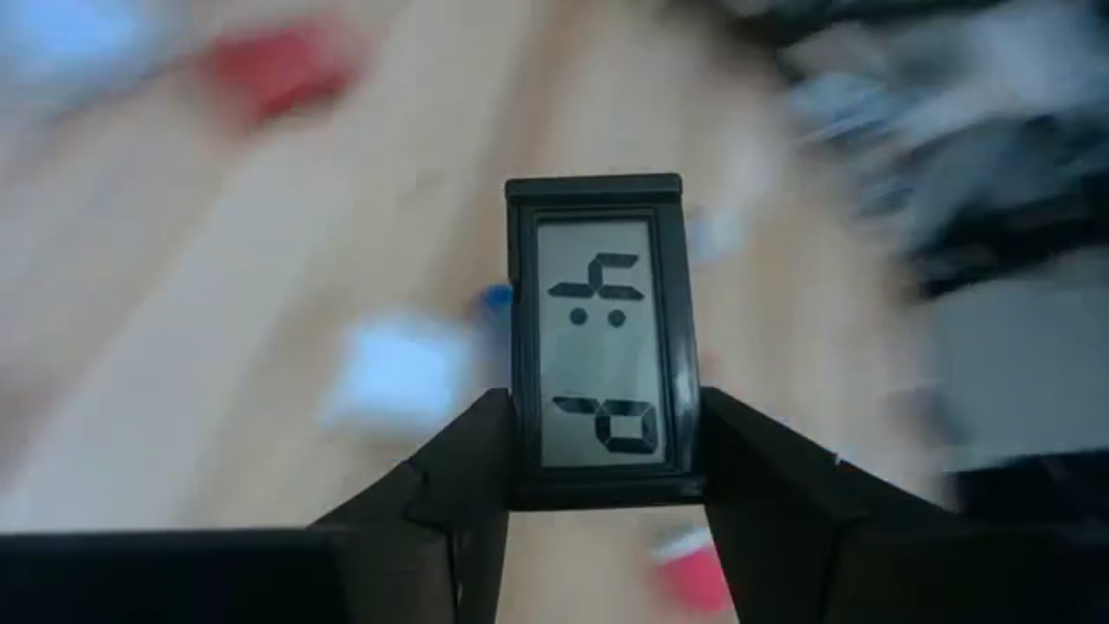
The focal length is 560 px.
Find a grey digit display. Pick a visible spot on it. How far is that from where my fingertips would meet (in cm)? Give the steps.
Where the fingertips would meet: at (610, 415), depth ≈ 11.0 cm
Grey digit display: at (603, 330), depth ≈ 10.0 cm
Forward = object depth − fingertip depth = 10.0 − 11.0 = -1.0 cm
Right of the fingertips ≈ -0.2 cm
Down from the fingertips ≈ -1.7 cm
Straight-line distance = √(forward² + right² + down²) = √((-1.0)² + (-0.2)² + (-1.7)²) = 2.0 cm
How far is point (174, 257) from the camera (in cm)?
21.7
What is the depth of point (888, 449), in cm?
42.9
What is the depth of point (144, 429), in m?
0.191
